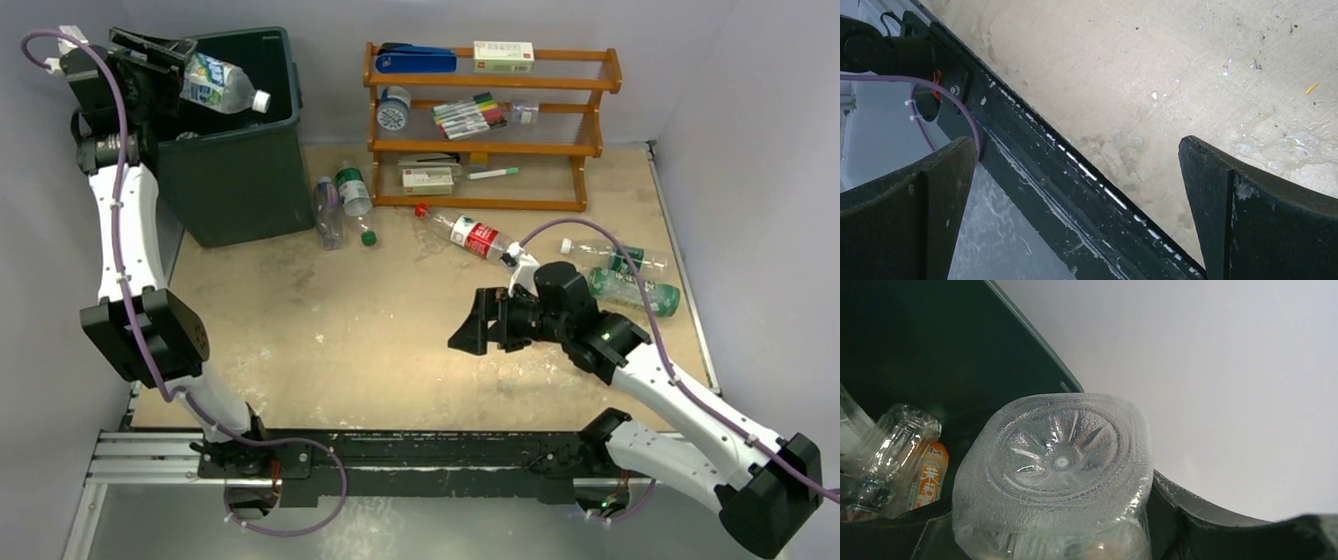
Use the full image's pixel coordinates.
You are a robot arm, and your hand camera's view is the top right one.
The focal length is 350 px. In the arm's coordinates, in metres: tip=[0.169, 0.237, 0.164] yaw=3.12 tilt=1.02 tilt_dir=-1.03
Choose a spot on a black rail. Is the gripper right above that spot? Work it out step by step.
Black rail: pixel (1055, 172)
Spot straight below the gripper: (1208, 111)
Offset right in the image: about -0.162 m
Offset up in the image: about -0.078 m
Image right, in the arm's axes = (cos(yaw), sin(yaw)) = (cos(3.12), sin(3.12)) = (-1.000, 0.022)
Image up, in the arm's axes = (-sin(yaw), cos(yaw)) = (-0.022, -1.000)
Move = offset right * image right + offset up * image up = -0.162 * (-1.000, 0.022) + (-0.078) * (-0.022, -1.000) = (0.164, 0.074) m
Target = tip + move = (0.169, 0.237) + (0.164, 0.074) = (0.333, 0.311) m
Length of the move = sqrt(0.164^2 + 0.074^2) = 0.180 m
Lined up (within 0.02 m)? 0.180 >= 0.02, so no
